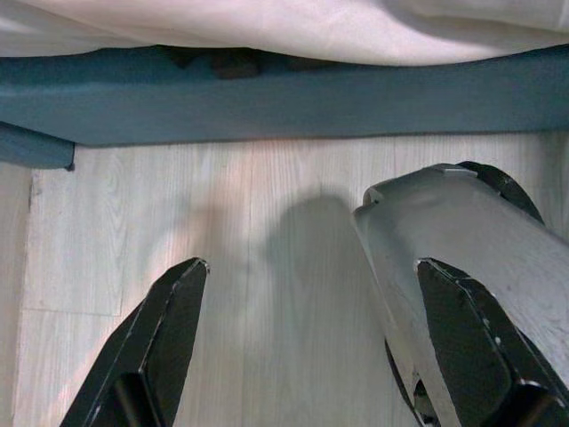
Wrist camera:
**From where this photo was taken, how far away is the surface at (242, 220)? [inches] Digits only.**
19.7

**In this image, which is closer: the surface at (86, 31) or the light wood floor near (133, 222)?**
surface at (86, 31)

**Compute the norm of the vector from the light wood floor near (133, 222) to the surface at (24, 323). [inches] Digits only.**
8.8

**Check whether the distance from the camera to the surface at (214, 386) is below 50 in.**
yep

